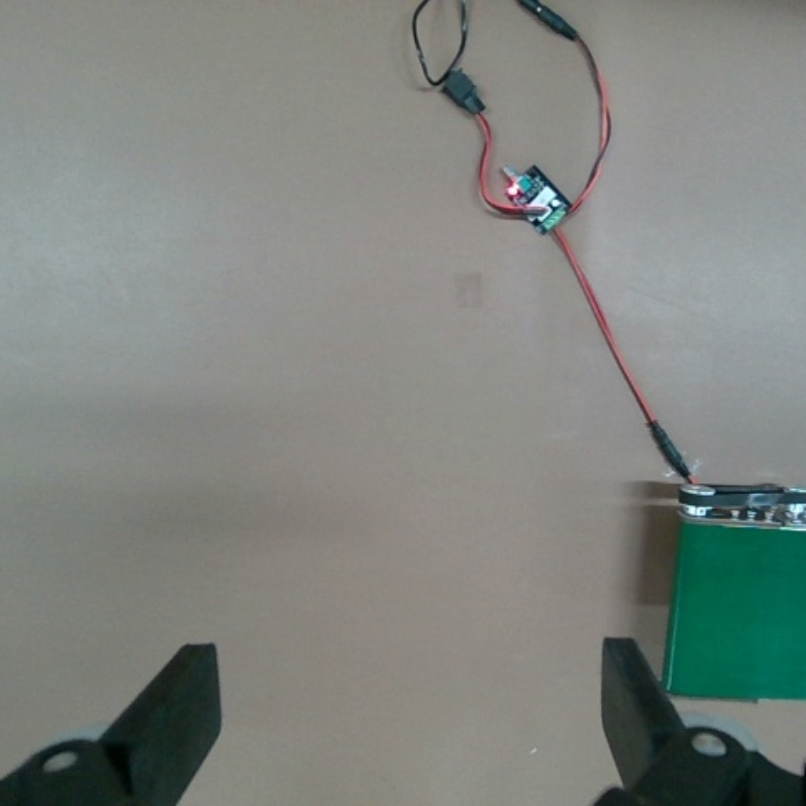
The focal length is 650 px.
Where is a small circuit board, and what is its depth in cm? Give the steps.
Pixel: (529, 188)
Edge pixels: (507, 166), (558, 221)
Apparent size = sqrt((558 - 507)^2 + (221 - 166)^2) = 75 px
True size ≈ 6.4 cm
Distance from the camera = focal length * true size / apparent size = 650 * 6.4 / 75 = 55.5 cm
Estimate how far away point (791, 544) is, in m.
0.530
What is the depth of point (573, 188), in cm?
55.5
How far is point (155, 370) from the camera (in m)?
0.563
